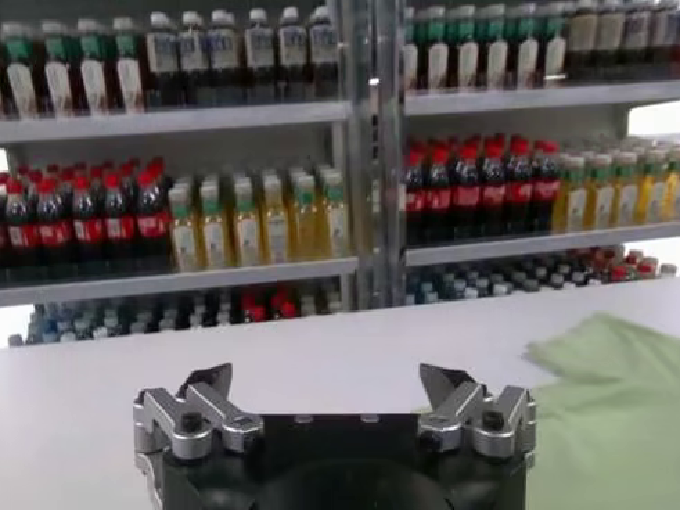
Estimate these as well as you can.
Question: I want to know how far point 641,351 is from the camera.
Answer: 0.518 meters

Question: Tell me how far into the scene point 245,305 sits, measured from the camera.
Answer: 1.141 meters

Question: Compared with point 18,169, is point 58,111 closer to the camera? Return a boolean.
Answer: True

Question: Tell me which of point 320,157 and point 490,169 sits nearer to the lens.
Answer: Point 490,169

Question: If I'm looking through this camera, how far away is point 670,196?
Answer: 1.260 meters

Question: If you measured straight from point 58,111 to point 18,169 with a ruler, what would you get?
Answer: 0.365 meters

